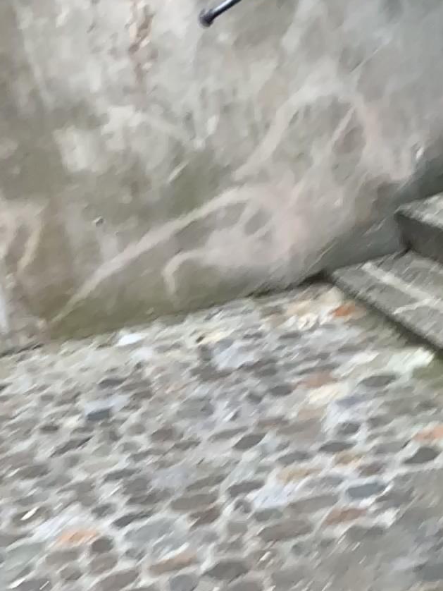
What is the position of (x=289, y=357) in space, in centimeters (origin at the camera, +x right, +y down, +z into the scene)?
(20, 18, 324)

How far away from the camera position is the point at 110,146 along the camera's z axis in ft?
12.7

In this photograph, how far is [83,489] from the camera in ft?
8.93

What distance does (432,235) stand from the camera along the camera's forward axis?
12.4 ft

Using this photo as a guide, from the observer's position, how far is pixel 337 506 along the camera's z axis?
7.95ft

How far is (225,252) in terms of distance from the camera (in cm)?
399

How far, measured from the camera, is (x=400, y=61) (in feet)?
13.1

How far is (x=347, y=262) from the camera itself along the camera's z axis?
3.99 metres

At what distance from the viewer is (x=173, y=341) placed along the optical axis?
3545 mm

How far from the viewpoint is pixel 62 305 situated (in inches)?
154
